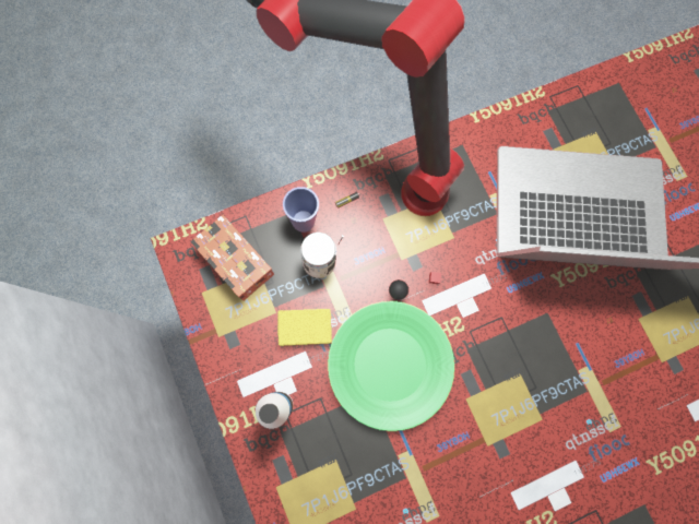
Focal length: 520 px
viewer distance to the sponge at 304,326 = 97.9 cm
the box at 233,258 z-depth = 96.4 cm
real distance the sponge at 304,326 to the laptop at 582,209 = 62.0 cm
the spot at 422,44 distance from viewpoint = 61.7 cm
the spot at 508,445 distance from the box at 233,258 = 62.7 cm
the plate at 391,366–the spot at 437,203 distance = 33.3 cm
3D distance between the spot at 495,85 and the spot at 422,44 = 157.9 cm
distance between the spot at 512,153 and the spot at 407,289 = 37.6 cm
